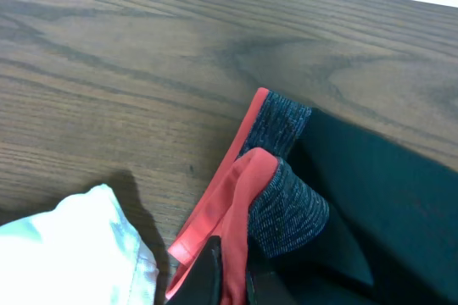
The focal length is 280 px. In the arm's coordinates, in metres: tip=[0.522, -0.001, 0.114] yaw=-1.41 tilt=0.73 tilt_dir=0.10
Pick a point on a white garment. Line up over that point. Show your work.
White garment: pixel (65, 257)
Going straight down, the gripper lands at: (222, 239)
Offset right in the image ≈ -0.096 m
Offset up in the image ≈ -0.011 m
Image right, in the arm's axes = (cos(yaw), sin(yaw)) = (cos(-1.41), sin(-1.41)) = (0.160, -0.987)
Image up, in the arm's axes = (-sin(yaw), cos(yaw)) = (0.987, 0.160)
Move = offset right × image right + offset up × image up = -0.096 × (0.160, -0.987) + (-0.011) × (0.987, 0.160) = (-0.026, 0.093) m
Target = tip + move = (0.522, -0.001) + (-0.026, 0.093) = (0.496, 0.092) m
Distance to move = √((-0.026)² + 0.093²) = 0.097 m
Lined up to begin with (within 0.02 m)? 0.097 ≥ 0.02, so no
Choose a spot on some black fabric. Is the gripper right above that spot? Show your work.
Black fabric: pixel (421, 216)
Going straight down, the gripper lands at: (222, 239)
Offset right in the image ≈ 0.159 m
Offset up in the image ≈ 0.017 m
Image right, in the arm's axes = (cos(yaw), sin(yaw)) = (cos(-1.41), sin(-1.41)) = (0.160, -0.987)
Image up, in the arm's axes = (-sin(yaw), cos(yaw)) = (0.987, 0.160)
Move = offset right × image right + offset up × image up = 0.159 × (0.160, -0.987) + 0.017 × (0.987, 0.160) = (0.042, -0.154) m
Target = tip + move = (0.522, -0.001) + (0.042, -0.154) = (0.564, -0.155) m
Distance to move = √(0.042² + (-0.154)²) = 0.160 m
Lined up (within 0.02 m)? 0.160 ≥ 0.02, so no
